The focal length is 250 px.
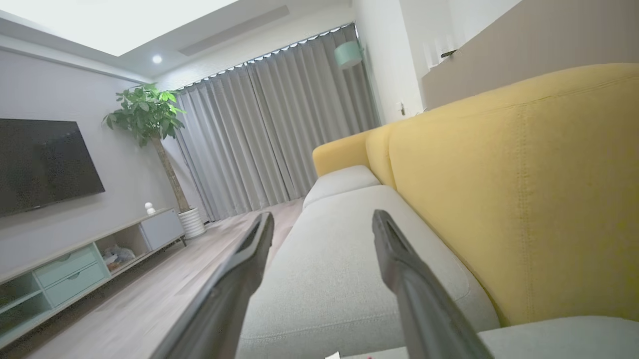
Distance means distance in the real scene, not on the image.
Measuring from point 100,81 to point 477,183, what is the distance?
3.780 meters

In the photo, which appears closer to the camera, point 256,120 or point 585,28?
point 585,28

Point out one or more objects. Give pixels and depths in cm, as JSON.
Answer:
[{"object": "low cabinet", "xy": [75, 269], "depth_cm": 171.9}, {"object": "potted tree", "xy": [149, 120], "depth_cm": 276.9}]

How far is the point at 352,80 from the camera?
3.288m

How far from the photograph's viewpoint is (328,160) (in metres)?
2.730

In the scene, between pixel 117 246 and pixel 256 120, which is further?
pixel 256 120

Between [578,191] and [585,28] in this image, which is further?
[585,28]

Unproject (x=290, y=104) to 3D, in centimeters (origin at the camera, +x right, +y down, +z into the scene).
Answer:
(-41.0, -132.4, 343.1)

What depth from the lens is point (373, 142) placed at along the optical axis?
1.874 metres

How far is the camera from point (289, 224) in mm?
2480

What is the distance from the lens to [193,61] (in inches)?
133.18

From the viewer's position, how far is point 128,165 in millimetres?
2755

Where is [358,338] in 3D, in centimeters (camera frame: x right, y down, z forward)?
(7.3, 26.4, 46.0)

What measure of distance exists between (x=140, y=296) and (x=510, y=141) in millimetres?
2279

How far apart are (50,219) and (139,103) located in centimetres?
143.2

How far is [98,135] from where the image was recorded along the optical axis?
8.171ft

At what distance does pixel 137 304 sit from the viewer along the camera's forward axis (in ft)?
5.388

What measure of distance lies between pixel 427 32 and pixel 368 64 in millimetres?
1712
